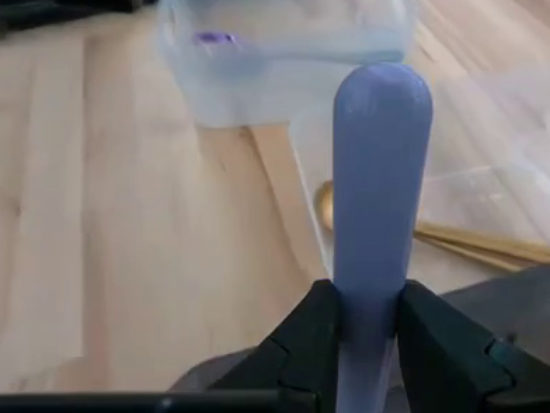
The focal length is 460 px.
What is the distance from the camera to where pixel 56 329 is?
0.976ft

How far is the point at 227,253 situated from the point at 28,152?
0.702ft

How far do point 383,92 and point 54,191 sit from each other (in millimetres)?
355

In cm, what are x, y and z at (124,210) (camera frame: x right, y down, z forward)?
(-11.1, 0.3, 35.5)

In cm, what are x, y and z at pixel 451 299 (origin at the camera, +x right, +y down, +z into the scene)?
(7.6, 4.0, 18.8)

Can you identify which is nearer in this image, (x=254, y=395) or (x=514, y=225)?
(x=254, y=395)

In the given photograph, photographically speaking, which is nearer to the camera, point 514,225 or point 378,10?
point 514,225

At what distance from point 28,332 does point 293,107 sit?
25.1cm

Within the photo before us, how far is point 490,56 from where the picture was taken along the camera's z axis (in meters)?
0.425

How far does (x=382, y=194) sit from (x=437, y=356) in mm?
31

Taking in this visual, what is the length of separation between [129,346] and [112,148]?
0.184 metres

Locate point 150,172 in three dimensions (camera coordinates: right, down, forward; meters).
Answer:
(-0.097, -0.027, 0.377)

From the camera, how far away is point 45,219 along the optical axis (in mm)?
359

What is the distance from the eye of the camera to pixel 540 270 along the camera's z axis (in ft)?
0.627

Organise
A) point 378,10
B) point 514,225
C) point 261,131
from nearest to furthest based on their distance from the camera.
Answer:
point 514,225 < point 261,131 < point 378,10

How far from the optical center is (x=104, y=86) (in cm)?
46.1

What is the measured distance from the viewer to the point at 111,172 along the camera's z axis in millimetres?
383

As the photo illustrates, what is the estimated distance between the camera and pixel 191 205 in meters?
0.349

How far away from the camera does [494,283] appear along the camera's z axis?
19.1 centimetres

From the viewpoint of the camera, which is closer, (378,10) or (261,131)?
(261,131)

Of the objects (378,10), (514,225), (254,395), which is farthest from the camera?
(378,10)

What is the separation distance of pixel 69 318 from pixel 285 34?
334 mm

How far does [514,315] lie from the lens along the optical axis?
0.191m
